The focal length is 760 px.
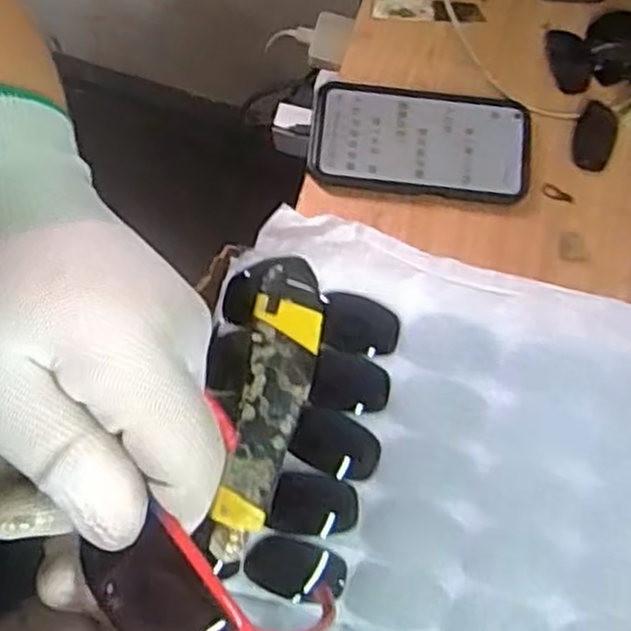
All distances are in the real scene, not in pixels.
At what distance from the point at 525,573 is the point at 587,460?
2.81 inches

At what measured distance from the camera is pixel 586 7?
2.023ft

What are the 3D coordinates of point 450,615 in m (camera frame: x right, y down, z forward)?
(0.073, 0.163, 0.437)

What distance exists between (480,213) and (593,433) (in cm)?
20.4

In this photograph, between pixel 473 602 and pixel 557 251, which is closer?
pixel 473 602

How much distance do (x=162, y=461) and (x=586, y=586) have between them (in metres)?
0.318

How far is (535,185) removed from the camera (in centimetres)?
59.4

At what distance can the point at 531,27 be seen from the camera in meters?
0.614

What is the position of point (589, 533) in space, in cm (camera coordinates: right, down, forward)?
(14.9, 11.9, 44.2)

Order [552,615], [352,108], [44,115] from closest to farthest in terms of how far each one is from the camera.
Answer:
[44,115] < [552,615] < [352,108]

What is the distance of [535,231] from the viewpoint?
58.8cm

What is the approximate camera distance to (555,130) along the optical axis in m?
0.601

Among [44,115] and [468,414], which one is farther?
[468,414]

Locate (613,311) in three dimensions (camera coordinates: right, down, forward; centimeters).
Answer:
(16.5, -0.4, 43.8)

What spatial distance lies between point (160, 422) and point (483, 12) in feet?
1.745

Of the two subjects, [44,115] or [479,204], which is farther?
[479,204]

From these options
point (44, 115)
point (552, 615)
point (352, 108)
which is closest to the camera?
point (44, 115)

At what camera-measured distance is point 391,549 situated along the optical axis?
43.8 centimetres

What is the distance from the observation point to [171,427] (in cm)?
19.9

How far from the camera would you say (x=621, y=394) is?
440mm

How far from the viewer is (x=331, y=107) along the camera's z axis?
0.573 m

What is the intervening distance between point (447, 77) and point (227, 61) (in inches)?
17.98

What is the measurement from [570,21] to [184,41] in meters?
0.541
